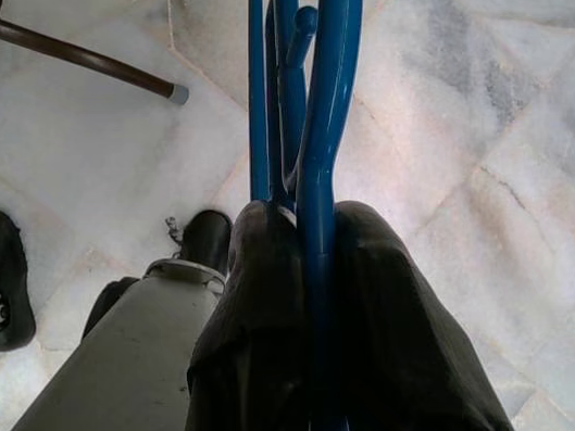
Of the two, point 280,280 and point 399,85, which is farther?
point 399,85

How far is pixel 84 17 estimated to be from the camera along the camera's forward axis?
590 mm

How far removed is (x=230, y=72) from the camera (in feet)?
2.011

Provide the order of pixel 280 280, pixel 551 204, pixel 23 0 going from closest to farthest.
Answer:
pixel 280 280
pixel 23 0
pixel 551 204

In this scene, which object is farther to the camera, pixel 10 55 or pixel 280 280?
pixel 10 55

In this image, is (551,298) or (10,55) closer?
(10,55)

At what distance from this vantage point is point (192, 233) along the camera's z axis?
2.009 ft

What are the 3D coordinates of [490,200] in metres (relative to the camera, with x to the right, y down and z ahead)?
(0.308, -0.023, 0.667)

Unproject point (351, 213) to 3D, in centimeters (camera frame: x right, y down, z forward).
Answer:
(1.2, 0.0, 8.1)

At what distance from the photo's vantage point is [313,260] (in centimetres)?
7.5

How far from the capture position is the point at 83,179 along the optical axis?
60.9cm

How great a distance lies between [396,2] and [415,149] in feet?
0.705

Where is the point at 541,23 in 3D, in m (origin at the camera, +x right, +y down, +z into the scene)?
(0.383, -0.290, 0.652)

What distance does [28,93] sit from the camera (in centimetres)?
59.3

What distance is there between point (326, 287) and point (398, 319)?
0.015 metres

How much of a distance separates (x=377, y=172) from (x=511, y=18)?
30.6 cm

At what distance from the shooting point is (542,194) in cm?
67.4

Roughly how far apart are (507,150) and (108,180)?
0.587 meters

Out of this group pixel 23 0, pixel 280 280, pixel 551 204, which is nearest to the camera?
pixel 280 280

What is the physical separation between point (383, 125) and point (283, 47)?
546mm

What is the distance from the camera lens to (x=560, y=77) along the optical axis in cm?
66.1

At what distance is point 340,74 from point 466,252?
2.160 ft

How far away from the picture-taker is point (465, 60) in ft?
2.117
